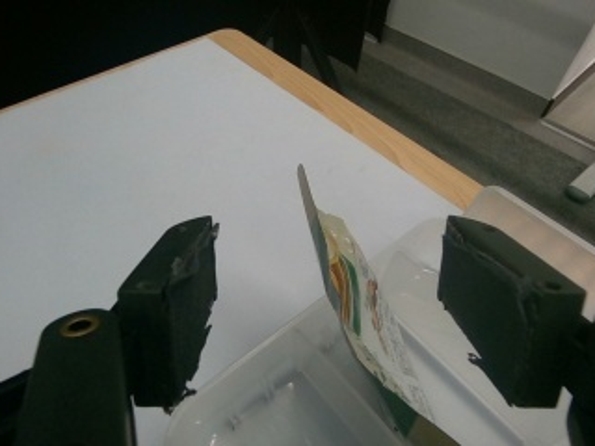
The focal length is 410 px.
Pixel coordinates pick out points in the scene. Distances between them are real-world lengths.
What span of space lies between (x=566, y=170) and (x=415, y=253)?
1.295 m

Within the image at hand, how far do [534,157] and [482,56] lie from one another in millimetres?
436

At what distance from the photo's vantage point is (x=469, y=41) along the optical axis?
4.875 ft

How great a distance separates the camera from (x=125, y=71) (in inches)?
18.73

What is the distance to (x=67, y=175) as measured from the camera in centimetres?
37.1

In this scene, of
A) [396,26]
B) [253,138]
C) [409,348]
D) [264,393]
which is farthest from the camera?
[396,26]

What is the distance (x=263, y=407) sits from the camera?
248 mm

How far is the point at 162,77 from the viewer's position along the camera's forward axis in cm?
47.1

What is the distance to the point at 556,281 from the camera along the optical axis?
0.070 metres

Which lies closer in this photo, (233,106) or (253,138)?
(253,138)

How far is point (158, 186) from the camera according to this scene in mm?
364

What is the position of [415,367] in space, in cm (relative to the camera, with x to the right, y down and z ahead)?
(7.8, 9.5, 26.6)

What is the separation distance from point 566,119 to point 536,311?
1708 mm

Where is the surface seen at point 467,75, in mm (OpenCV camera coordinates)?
(655, -569, 1553)

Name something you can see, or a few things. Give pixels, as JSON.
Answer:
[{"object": "printed packet", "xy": [361, 322]}, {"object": "container", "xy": [553, 255]}]

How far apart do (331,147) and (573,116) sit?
1.470 meters

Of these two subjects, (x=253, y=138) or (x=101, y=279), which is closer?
(x=101, y=279)

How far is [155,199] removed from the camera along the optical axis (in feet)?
1.162
